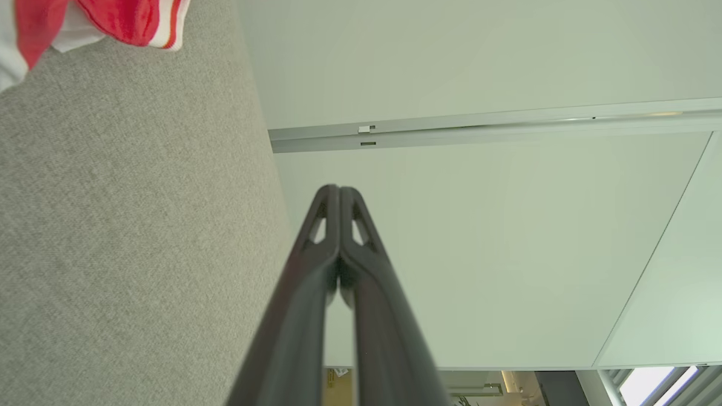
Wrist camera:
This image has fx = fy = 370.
Hey, which is nearer the camera, the spot at (375, 7) or the spot at (564, 298)? Comparing how far the spot at (375, 7) and the spot at (564, 298) are from the camera, the nearer is the spot at (375, 7).
Which sits in front relative to the camera, the spot at (508, 300) or the spot at (464, 74)? Of the spot at (464, 74) and the spot at (508, 300), the one nearer the lens is the spot at (464, 74).
For this image, is the spot at (528, 125) less than 20 inches away from the camera? no
